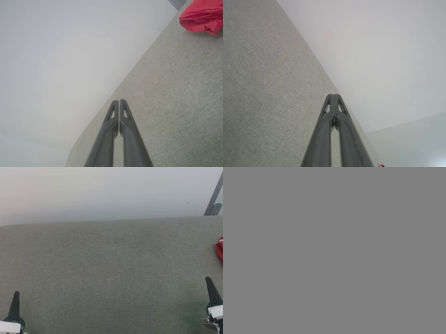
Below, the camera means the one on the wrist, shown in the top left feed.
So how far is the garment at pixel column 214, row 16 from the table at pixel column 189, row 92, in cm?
11.9cm
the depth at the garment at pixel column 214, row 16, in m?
0.153m
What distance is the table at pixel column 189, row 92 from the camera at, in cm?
17.4cm
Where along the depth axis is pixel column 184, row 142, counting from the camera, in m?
0.150m
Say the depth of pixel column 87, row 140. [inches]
17.9in
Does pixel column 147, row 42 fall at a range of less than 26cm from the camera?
no
